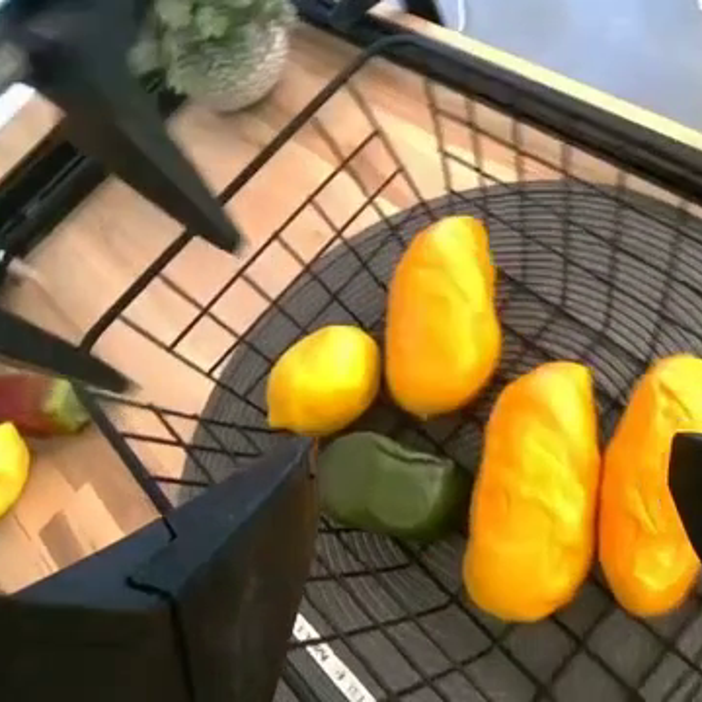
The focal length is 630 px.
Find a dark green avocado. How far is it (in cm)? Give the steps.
Pixel: (387, 484)
Edges: (379, 533), (401, 446)
Size in pixels = √((401 − 379)² + (533 − 446)²) = 90 px
Physical size ≈ 4.1 cm
Depth = focal length × physical size ÷ size in pixels = 630 × 4.1 ÷ 90 = 28.7 cm
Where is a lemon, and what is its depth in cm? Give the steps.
Pixel: (324, 377)
Edges: (322, 328), (322, 435)
Size in pixels = 435 − 328 = 107 px
Physical size ≈ 5.8 cm
Depth = focal length × physical size ÷ size in pixels = 630 × 5.8 ÷ 107 = 34.1 cm
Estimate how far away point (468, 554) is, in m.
0.279
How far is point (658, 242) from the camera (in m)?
0.362
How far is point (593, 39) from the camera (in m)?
1.576
